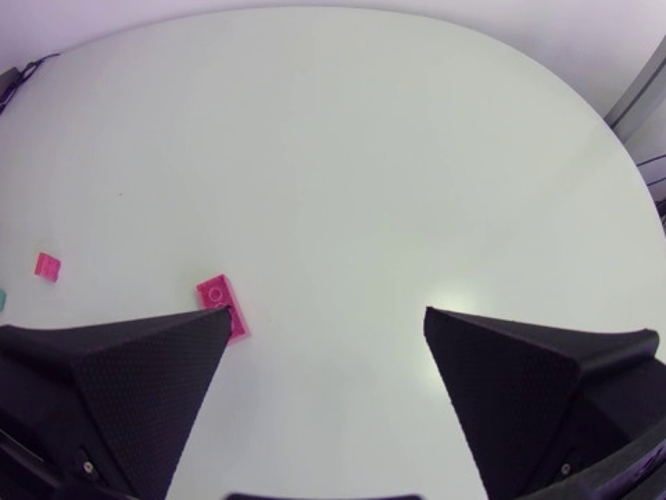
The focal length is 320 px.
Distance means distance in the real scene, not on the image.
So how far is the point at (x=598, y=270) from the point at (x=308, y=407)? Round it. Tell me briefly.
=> They're about 40 cm apart.
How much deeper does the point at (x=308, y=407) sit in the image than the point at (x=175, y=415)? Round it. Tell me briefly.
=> It's 20 cm deeper.
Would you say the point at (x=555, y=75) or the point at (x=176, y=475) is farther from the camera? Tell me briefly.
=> That would be the point at (x=555, y=75).
